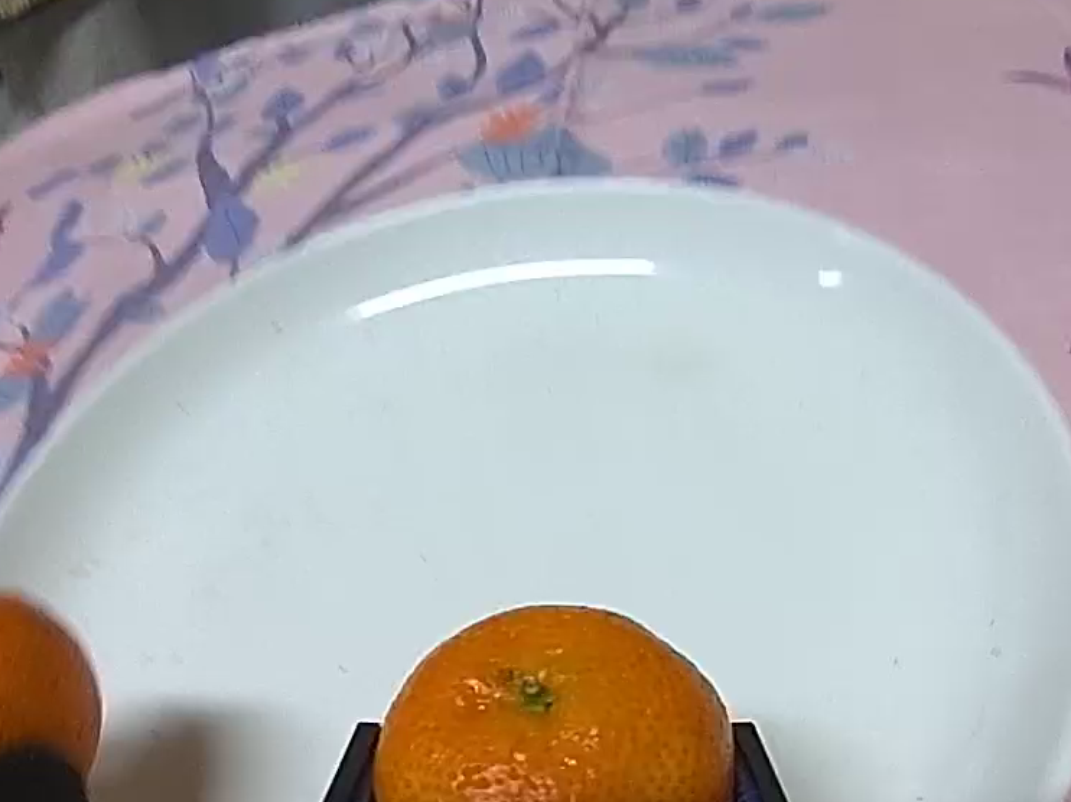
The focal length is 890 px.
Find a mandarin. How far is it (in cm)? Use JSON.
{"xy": [549, 753], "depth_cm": 9.4}
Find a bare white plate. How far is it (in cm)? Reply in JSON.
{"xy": [725, 421], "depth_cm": 21.2}
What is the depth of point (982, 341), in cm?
17.7
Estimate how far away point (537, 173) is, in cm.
31.5
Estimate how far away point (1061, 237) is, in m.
0.24
